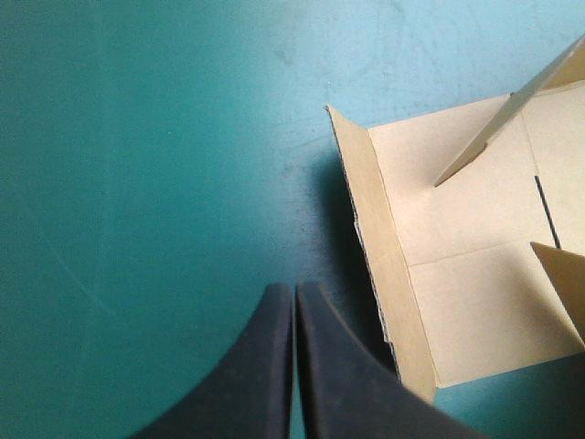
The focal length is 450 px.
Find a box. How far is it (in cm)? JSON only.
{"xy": [458, 187], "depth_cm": 31.7}
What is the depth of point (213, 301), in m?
0.31
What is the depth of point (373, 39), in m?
0.33
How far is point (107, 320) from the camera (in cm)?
30.6
